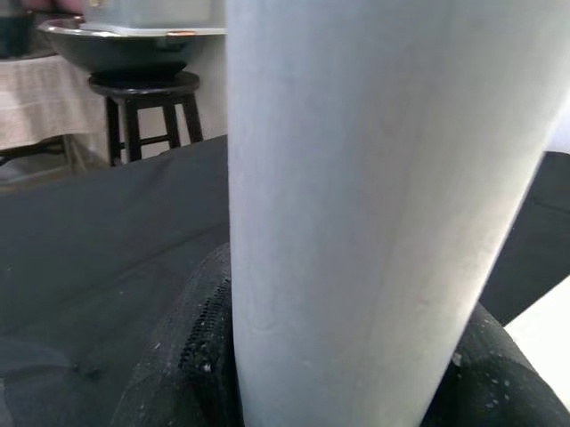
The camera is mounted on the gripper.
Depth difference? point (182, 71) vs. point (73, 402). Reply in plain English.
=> Relative to point (73, 402), point (182, 71) is further back by 67.3 cm.
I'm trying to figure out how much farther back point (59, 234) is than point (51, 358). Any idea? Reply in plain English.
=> Point (59, 234) is farther from the camera than point (51, 358) by 9.4 cm.
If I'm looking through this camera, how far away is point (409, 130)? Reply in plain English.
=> Measured from the camera, point (409, 130) is 4.9 cm away.
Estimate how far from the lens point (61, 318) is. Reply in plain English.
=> Looking through the camera, point (61, 318) is about 22.3 cm away.
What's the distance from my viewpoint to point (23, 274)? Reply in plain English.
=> The picture puts point (23, 274) at a depth of 25.3 cm.
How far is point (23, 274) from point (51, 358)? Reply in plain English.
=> A straight line from point (23, 274) to point (51, 358) would be 8.4 cm long.
